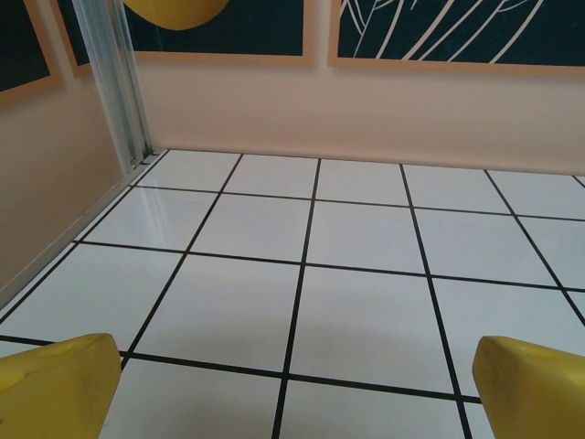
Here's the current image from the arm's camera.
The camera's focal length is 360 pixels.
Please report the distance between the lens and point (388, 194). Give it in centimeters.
38.7 centimeters
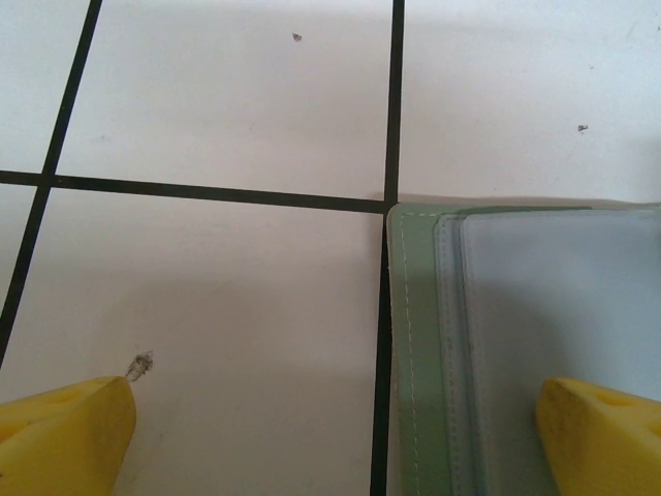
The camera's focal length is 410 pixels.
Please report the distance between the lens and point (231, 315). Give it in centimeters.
10.8 centimeters
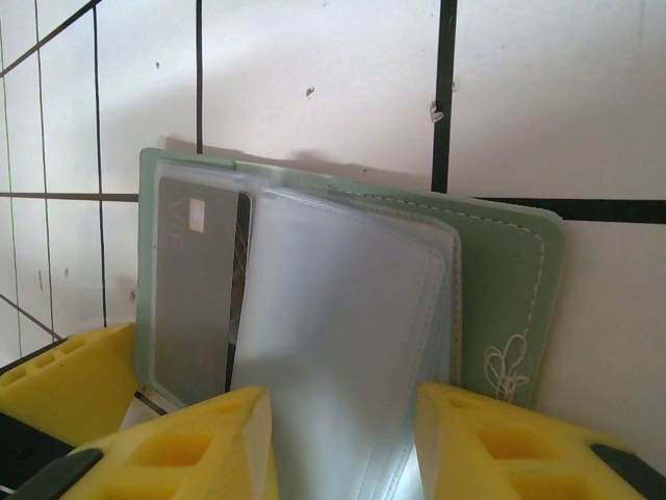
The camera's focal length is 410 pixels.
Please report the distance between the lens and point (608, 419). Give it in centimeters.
7.5 centimeters
